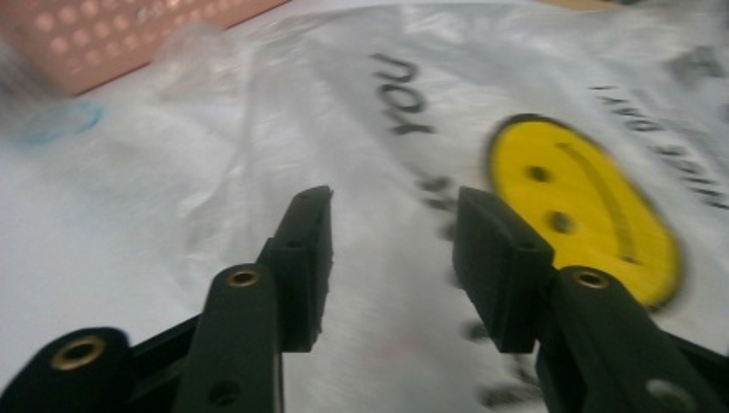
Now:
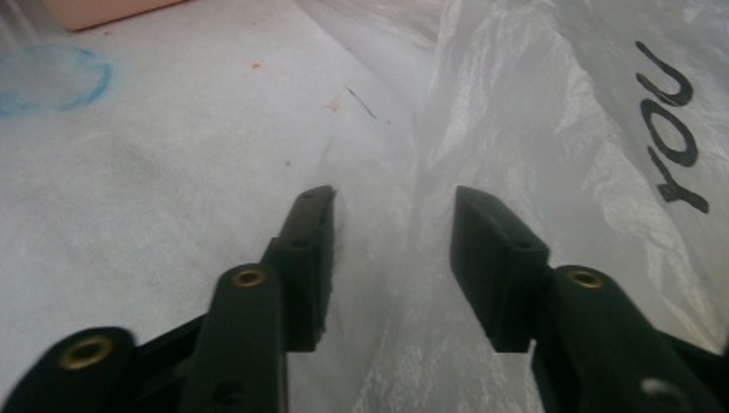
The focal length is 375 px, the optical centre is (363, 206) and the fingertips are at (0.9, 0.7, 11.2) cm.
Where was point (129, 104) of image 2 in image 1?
[115, 123]
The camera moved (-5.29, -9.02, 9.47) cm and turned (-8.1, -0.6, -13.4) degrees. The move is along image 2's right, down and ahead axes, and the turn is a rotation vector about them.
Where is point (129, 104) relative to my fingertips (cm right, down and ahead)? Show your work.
In image 1: (115, 123)
Lens distortion: small
Corrected for the turn = (115, 123) rotated by (8.1, 0.6, 13.4) degrees = (141, 8)
Disparity in y = 8 - 104 = -96 px
Pixels from centre = 8 - 206 = -198 px
Depth = (focal length · move down - pixels from centre · move ahead) / disparity = (375 · (-9.02) - (-198) · 9.47) / (-96) = (-3382.5 - (-1875.06)) / (-96) = -1507.44 / (-96) = 15.7 cm
Right of the camera = (x - centre x) · depth / focal length = (129 - 363) · 15.7 / 375 = -9.8 cm
Down from the camera = (y - centre y) · depth / focal length = (104 - 206) · 15.7 / 375 = -4.3 cm
From the fingertips = (right, down, depth) - fingertips = (-9.8, -4.3, 15.7) - (0.9, 0.7, 11.2) = (-10.7, -5.0, 4.5) cm
Would the fingertips close on that exact spot? no
